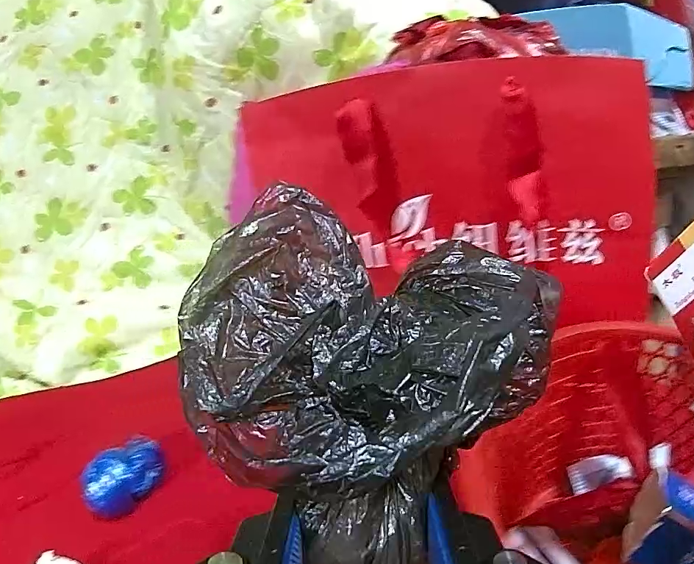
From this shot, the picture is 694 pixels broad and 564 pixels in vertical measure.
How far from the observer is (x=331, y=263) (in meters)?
0.122

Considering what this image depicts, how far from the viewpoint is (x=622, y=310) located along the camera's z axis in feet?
1.097

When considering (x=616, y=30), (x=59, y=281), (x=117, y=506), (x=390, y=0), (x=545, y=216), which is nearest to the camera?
(x=545, y=216)

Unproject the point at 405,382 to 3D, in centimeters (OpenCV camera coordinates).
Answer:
(1.3, 2.2, 9.6)

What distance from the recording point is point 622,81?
26.9 cm

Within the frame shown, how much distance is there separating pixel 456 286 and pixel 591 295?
0.938 feet

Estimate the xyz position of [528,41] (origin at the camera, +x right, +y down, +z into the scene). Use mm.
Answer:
(202, -287, 439)

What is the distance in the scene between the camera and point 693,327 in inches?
5.26

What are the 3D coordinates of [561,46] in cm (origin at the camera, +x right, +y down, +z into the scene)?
(23.9, -28.5, 43.1)

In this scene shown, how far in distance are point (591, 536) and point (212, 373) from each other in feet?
0.975

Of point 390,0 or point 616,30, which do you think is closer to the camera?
point 616,30

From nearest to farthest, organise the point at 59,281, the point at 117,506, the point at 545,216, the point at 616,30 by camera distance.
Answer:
the point at 545,216 → the point at 117,506 → the point at 616,30 → the point at 59,281

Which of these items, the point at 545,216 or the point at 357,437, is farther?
the point at 545,216

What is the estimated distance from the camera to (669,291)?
0.145 m

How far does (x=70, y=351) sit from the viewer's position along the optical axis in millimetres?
766

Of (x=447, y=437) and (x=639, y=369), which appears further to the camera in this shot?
(x=639, y=369)

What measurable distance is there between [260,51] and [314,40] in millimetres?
98

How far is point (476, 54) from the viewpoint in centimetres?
40.9

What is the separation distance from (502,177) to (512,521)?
26.1 centimetres

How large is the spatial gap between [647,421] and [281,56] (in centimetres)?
68.6

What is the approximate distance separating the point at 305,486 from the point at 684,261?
157 mm

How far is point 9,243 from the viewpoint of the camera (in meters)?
0.800

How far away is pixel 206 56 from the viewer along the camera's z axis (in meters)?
0.709
